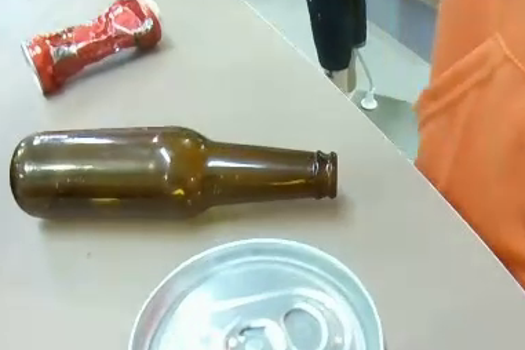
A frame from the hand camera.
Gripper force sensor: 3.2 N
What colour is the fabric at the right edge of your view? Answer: The fabric at the right edge is orange.
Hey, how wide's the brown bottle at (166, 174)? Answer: 0.051 m
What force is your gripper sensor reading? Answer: My gripper force sensor is reading 3.2 N.
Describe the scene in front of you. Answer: I see a pale tabletop with a glass bottle lying on it, a crushed can near the top left and the top of another can at the bottom. Some fabric is visible beyond the table's edge on the right, and a white cable hangs in the background.
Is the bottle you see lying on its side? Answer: Yes, the bottle is lying on its side.
